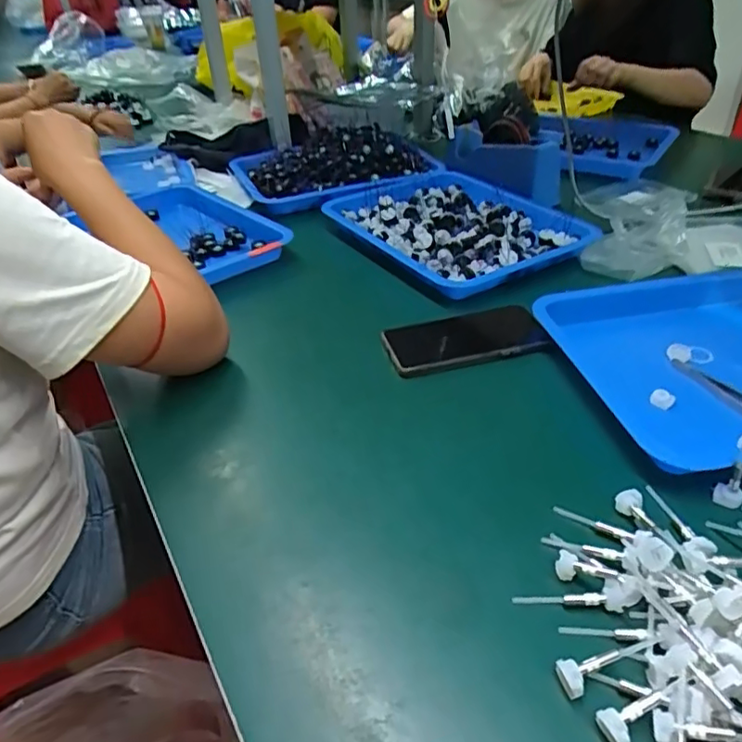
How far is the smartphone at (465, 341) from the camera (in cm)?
59.8
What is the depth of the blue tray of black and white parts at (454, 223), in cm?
80.3
